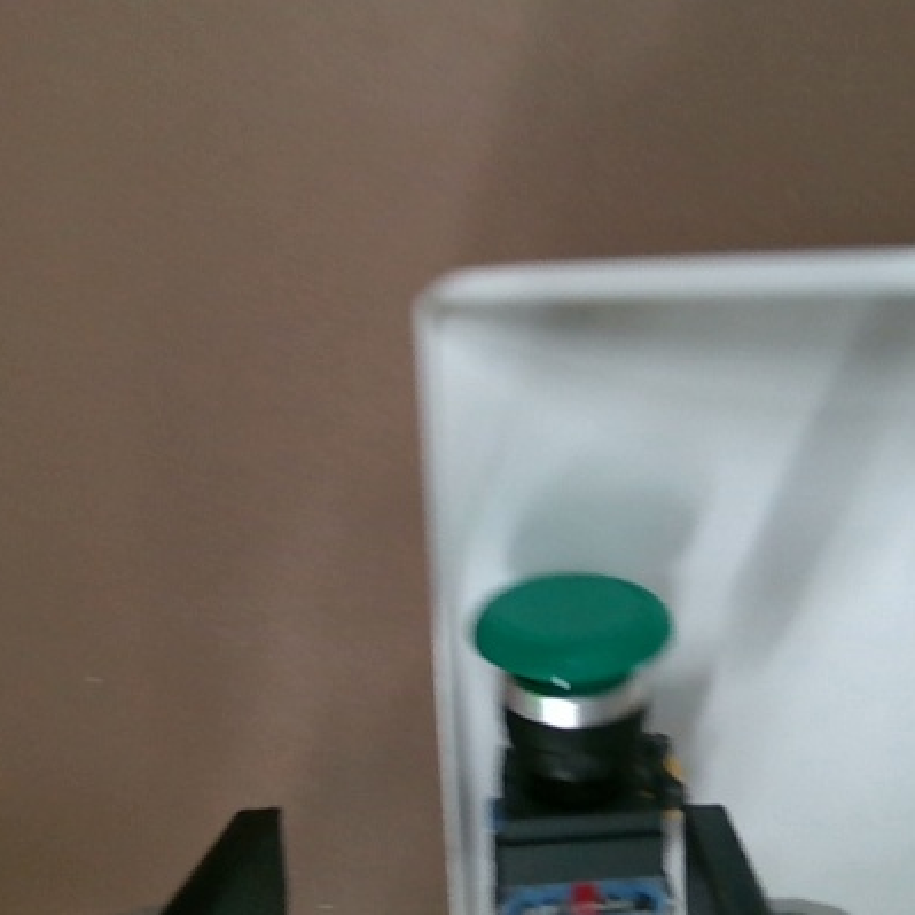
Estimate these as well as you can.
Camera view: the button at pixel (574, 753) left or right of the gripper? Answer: Right
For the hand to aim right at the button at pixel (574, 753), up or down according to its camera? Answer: Up
